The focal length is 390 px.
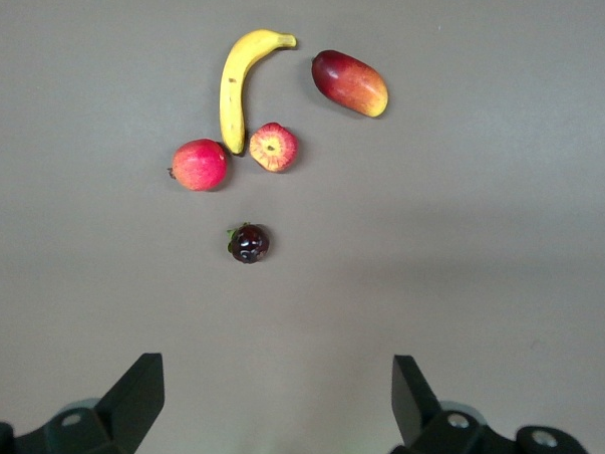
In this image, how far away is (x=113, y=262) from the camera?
0.654m

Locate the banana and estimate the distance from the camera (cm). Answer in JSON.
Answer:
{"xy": [238, 88], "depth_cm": 56.7}

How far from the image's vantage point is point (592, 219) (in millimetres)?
606

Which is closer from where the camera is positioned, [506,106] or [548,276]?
[506,106]

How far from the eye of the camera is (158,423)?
70.3 cm

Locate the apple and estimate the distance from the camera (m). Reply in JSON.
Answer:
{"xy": [273, 147], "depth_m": 0.550}

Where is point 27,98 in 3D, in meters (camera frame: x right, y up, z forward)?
(-0.438, 0.204, 0.614)

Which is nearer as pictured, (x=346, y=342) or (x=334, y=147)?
(x=334, y=147)

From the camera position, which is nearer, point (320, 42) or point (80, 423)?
point (80, 423)

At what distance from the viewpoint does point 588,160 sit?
592 millimetres

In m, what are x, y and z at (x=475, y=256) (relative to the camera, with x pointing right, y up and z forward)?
(0.278, -0.048, 0.625)

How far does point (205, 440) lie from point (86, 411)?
69.7cm

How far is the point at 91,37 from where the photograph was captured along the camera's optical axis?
1.949 feet

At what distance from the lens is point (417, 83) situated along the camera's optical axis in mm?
585

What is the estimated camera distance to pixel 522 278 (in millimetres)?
627

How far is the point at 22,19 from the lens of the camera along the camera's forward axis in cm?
59.4

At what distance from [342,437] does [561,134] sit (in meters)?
0.618

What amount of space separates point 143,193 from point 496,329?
0.624 m

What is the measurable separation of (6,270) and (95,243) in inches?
6.72
